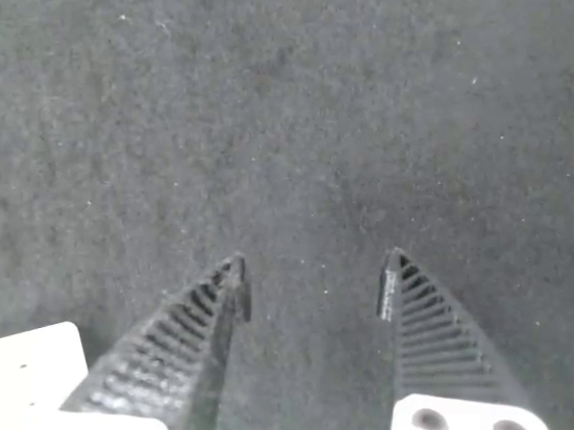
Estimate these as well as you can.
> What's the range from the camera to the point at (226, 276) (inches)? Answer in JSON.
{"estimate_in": 4.6}
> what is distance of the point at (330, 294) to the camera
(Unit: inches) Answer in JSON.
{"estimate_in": 6.0}
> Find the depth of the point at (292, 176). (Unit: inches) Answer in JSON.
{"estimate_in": 6.1}
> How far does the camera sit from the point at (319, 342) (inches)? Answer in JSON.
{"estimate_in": 6.0}
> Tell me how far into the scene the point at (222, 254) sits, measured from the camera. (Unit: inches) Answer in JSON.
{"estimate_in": 6.2}
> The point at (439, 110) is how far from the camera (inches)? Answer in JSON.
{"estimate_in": 5.9}
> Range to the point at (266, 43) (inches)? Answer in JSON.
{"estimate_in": 6.3}
